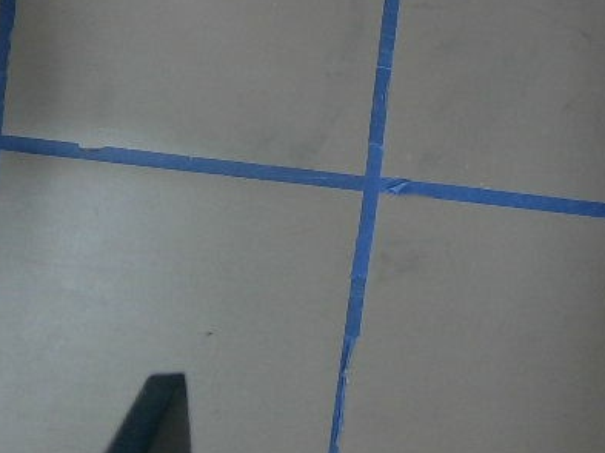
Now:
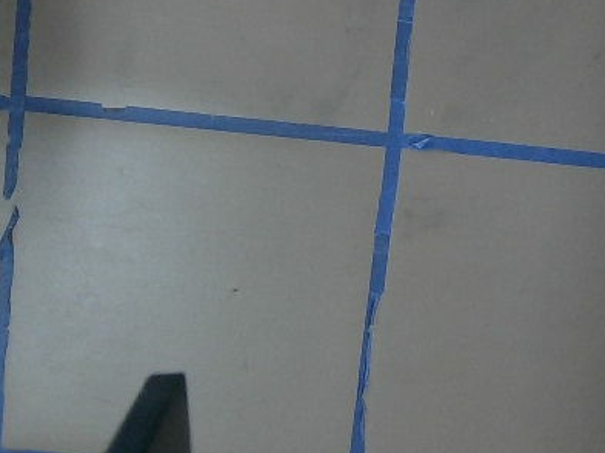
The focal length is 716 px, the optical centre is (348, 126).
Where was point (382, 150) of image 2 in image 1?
[359, 194]
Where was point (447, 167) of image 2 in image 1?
[423, 211]
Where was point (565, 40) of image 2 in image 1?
[538, 89]
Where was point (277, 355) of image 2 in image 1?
[251, 400]
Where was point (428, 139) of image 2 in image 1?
[405, 183]
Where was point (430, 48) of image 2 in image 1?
[408, 94]
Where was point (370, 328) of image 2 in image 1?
[344, 373]
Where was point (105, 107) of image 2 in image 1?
[82, 147]
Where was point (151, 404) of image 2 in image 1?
on the gripper
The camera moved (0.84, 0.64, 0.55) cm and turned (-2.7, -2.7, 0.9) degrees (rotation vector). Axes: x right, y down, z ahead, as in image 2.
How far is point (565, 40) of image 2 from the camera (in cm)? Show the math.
Match in image 1: (538, 89)
Lens distortion: small
Without the rotation = (538, 89) rotated by (2.7, 2.7, -0.9) degrees = (574, 51)
Shift in y = 51 − 40 = 11 px
Pixels from centre = 51 − 126 = -75 px
Depth = (focal length × move down − pixels from centre × move ahead) ÷ shift = (716 × 0.64 − (-75) × 0.55) ÷ 11 = (458.24 − (-41.25)) ÷ 11 = 499.49 ÷ 11 = 45.4 cm
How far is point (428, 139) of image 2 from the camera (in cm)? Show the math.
Match in image 1: (405, 183)
Lens distortion: small
Without the rotation = (405, 183) rotated by (2.7, 2.7, -0.9) degrees = (440, 148)
Shift in x = 440 − 428 = 12 px
Pixels from centre = 440 − 348 = 92 px
Depth = (focal length × move right − pixels from centre × move ahead) ÷ shift = (716 × 0.84 − 92 × 0.55) ÷ 12 = (601.44 − 50.6) ÷ 12 = 550.84 ÷ 12 = 45.9 cm
